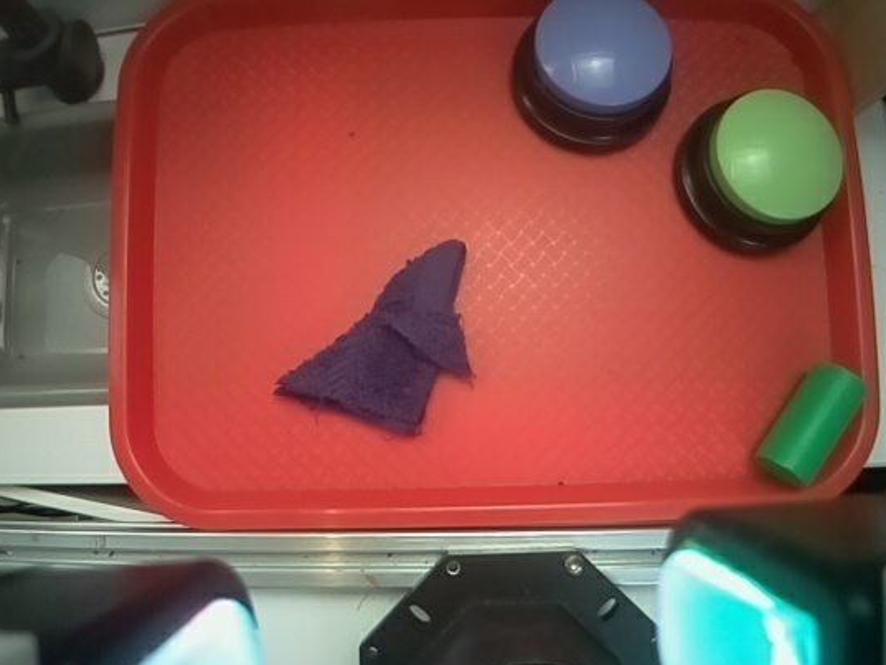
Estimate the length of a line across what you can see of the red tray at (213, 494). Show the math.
Physical size ~ 41.2 cm
Edge pixels: (111, 264), (867, 264)
Size in pixels = 867 - 111 = 756 px
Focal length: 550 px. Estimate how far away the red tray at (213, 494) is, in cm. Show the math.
Distance = focal length * physical size / size in pixels = 550 * 41.2 / 756 = 30.0 cm
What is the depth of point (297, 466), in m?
0.284
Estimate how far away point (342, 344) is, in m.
0.279
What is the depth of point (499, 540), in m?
0.278
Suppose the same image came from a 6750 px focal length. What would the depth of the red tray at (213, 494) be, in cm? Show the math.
Distance = focal length * physical size / size in pixels = 6750 * 41.2 / 756 = 367.9 cm
